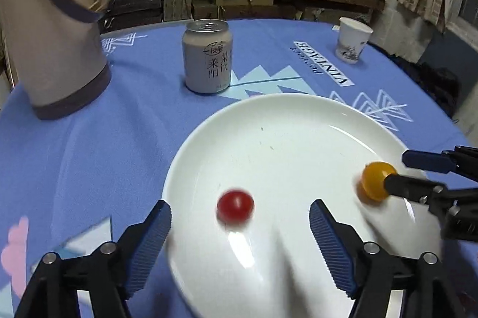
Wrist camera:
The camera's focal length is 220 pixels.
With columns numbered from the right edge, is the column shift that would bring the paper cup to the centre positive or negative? positive
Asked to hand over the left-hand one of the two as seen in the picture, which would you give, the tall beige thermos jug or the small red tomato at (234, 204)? the tall beige thermos jug
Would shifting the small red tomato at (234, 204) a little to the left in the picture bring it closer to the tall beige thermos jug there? yes
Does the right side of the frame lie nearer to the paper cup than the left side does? yes
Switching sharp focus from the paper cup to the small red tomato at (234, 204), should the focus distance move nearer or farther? nearer
